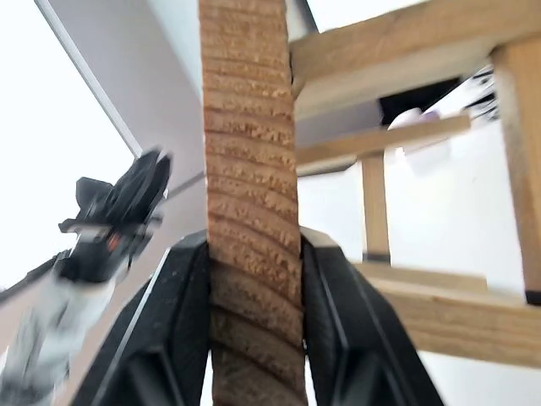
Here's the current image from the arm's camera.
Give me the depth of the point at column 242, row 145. It's 86 millimetres away.
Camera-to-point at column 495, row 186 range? 384 millimetres, roughly.
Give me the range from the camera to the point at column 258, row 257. About 78 millimetres from the camera.
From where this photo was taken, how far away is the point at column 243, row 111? The camera is 88 millimetres from the point at column 243, row 111.
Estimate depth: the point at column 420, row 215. 427 millimetres or so.
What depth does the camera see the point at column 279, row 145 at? 85 millimetres from the camera.
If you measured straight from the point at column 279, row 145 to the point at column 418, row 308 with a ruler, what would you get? Just about 81 millimetres.
